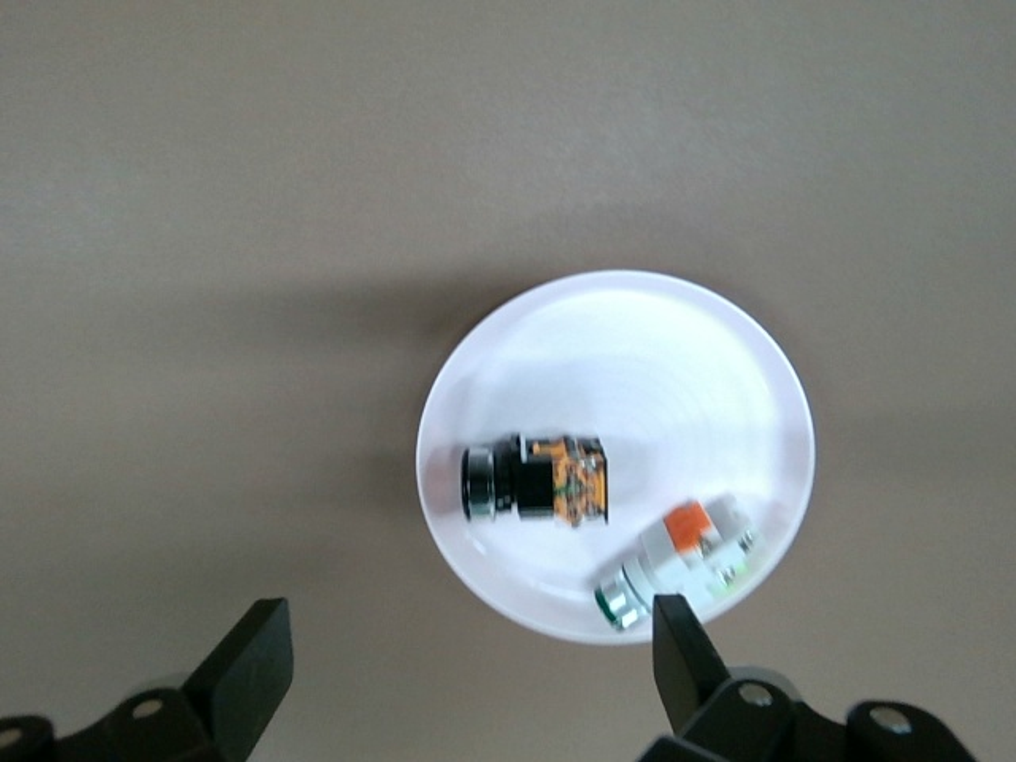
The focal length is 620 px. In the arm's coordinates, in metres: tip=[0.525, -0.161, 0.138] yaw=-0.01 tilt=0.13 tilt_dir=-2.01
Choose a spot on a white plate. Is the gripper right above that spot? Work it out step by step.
White plate: at (640, 361)
Spot straight below the gripper: (501, 444)
Offset right in the picture ≈ 0.066 m
Offset up in the picture ≈ 0.039 m
Picture right, in the arm's axes = (cos(yaw), sin(yaw)) = (cos(-0.01), sin(-0.01)) = (1.000, -0.010)
Picture up, in the arm's axes = (-sin(yaw), cos(yaw)) = (0.010, 1.000)
Move = offset right × picture right + offset up × picture up = 0.066 × (1.000, -0.010) + 0.039 × (0.010, 1.000) = (0.066, 0.038) m
Goal = tip + move = (0.525, -0.161) + (0.066, 0.038) = (0.591, -0.123) m
Distance to move = √(0.066² + 0.038²) = 0.076 m
Lined up (within 0.02 m)? 0.076 ≥ 0.02, so no
